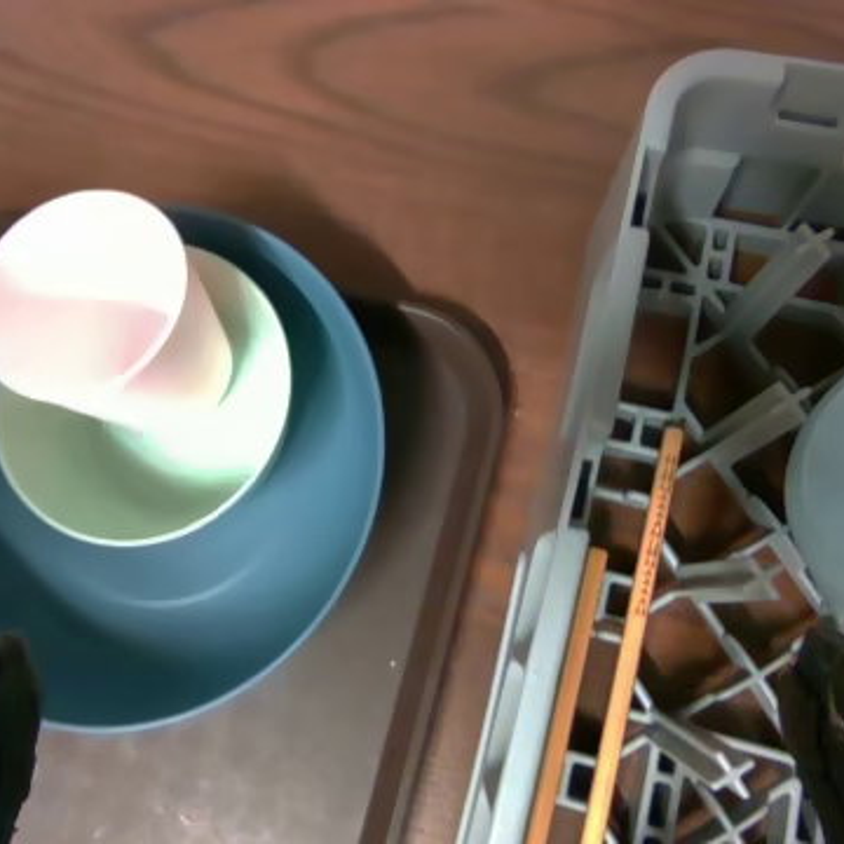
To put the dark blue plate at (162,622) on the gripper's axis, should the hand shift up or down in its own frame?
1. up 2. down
2
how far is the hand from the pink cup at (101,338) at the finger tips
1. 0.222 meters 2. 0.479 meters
1
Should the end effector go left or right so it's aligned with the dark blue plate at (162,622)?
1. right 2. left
2
